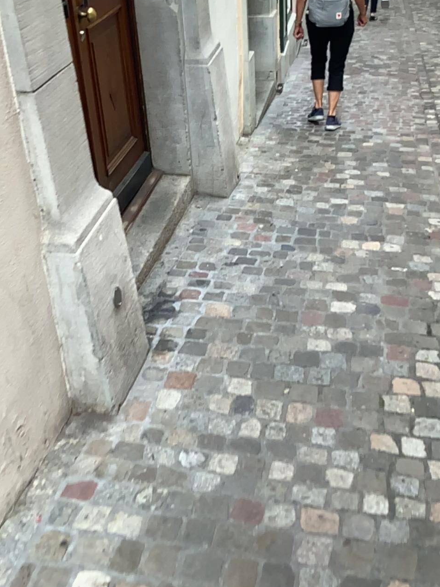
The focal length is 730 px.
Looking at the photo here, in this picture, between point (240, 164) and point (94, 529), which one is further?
point (240, 164)

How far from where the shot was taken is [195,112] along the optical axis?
13.0 ft

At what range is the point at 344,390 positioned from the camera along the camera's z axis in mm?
2579

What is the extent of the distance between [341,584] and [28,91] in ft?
4.95

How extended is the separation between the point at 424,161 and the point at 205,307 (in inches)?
94.7

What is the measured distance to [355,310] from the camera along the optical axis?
3066 mm

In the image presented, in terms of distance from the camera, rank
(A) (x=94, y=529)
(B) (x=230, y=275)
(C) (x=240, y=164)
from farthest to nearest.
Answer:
(C) (x=240, y=164)
(B) (x=230, y=275)
(A) (x=94, y=529)

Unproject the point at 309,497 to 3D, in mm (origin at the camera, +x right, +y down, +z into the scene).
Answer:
(251, 570, 2129)

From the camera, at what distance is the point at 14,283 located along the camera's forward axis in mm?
2048

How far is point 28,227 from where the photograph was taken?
2.12 meters

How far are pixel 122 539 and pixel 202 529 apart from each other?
0.21m

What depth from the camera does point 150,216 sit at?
3.70 m

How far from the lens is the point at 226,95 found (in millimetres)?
4425

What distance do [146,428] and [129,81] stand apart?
1996 millimetres

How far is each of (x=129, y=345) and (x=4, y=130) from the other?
36.2 inches

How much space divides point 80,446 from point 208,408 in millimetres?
443

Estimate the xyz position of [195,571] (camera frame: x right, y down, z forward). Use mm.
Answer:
(-63, 690, 1904)

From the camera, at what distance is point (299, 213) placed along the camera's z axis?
3992 mm

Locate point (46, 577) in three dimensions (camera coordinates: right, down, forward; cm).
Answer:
(-43, 70, 188)

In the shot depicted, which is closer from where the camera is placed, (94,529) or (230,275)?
(94,529)

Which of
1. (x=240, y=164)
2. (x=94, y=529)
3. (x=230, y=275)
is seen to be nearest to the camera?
(x=94, y=529)

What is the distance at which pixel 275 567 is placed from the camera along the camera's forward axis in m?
1.91
